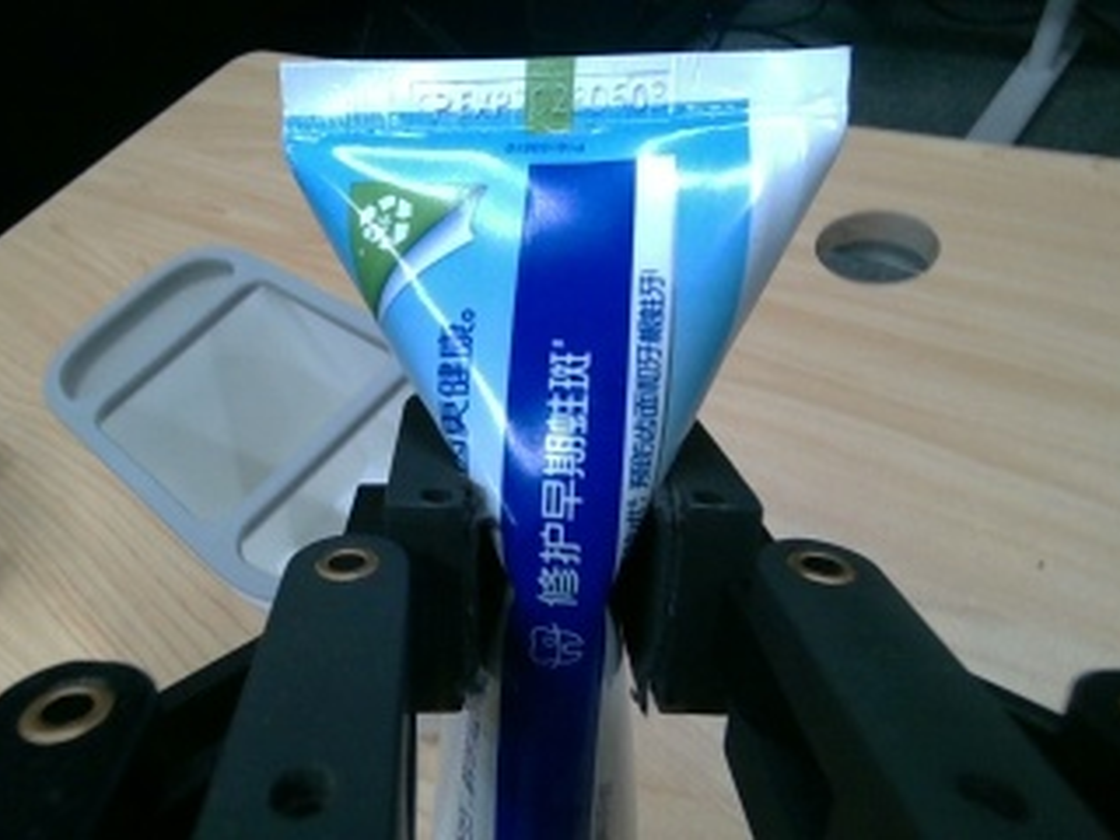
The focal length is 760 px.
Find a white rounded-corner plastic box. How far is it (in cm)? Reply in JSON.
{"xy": [229, 383], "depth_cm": 22.6}
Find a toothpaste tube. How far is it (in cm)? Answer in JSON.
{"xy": [558, 201], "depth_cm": 7.6}
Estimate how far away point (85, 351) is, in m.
0.246
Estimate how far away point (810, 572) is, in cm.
7.2
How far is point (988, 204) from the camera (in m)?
0.334
